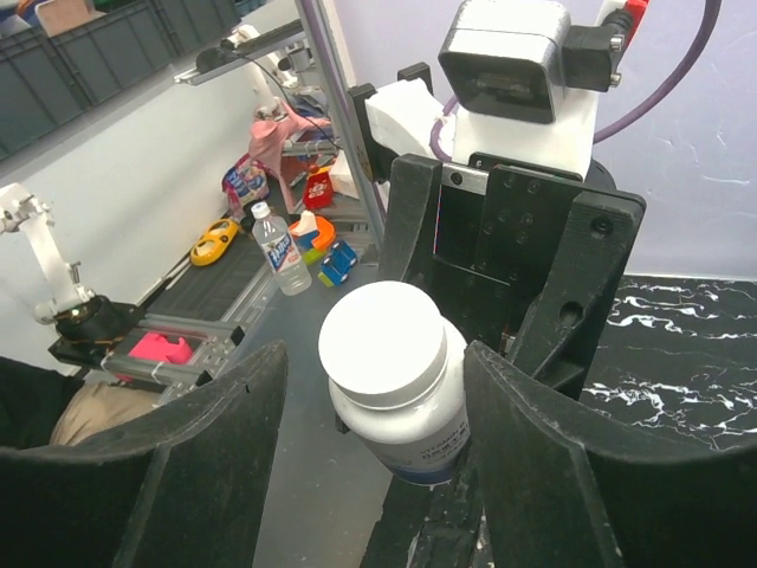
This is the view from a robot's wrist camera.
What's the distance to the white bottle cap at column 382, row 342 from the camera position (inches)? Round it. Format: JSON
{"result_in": 5}
